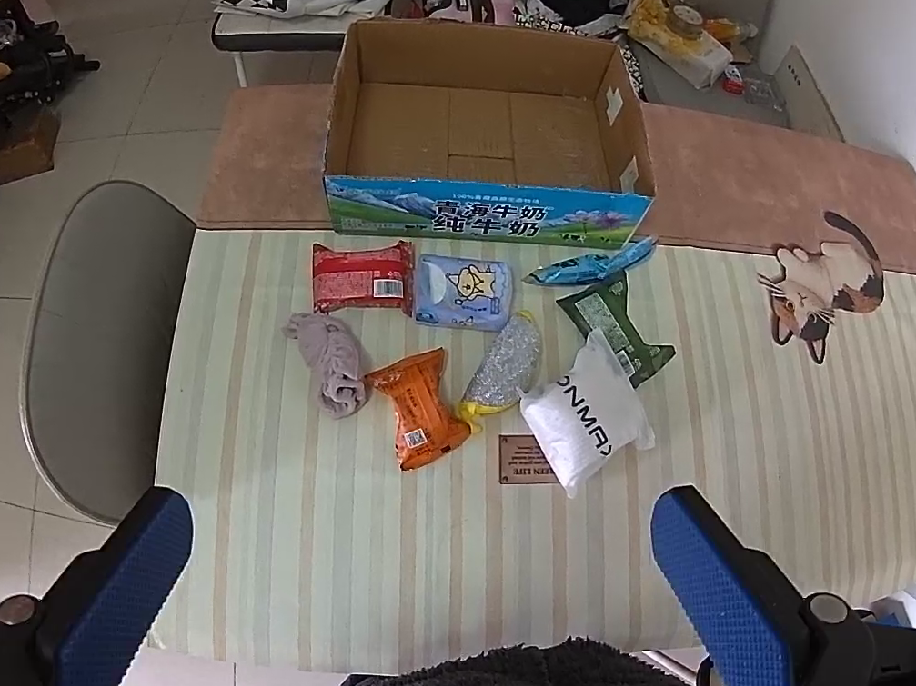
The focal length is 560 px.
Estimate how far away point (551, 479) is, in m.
0.53
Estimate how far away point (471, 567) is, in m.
0.50
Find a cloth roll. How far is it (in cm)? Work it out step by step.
Location: (331, 365)
Edges: (310, 312), (358, 410)
Apparent span = sqrt((358 - 310)**2 + (410 - 312)**2) = 109 px
Real span ~ 11.0 cm
Distance = focal length * real span / apparent span = 560 * 11.0 / 109 = 56.5 cm
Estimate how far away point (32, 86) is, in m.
1.46
